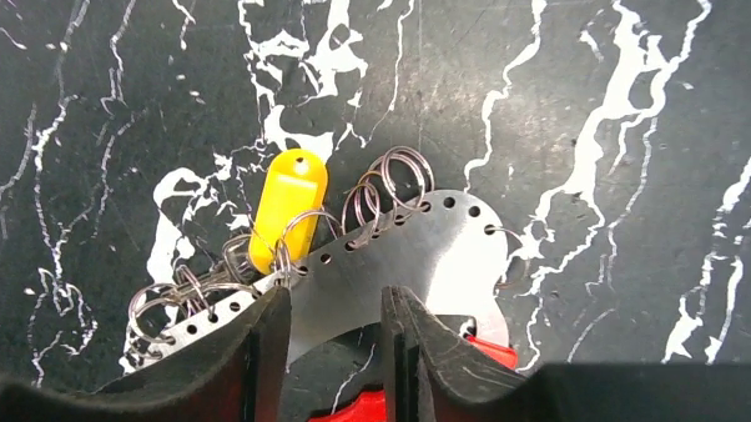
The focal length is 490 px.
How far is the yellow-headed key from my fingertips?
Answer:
Approx. 4.7cm.
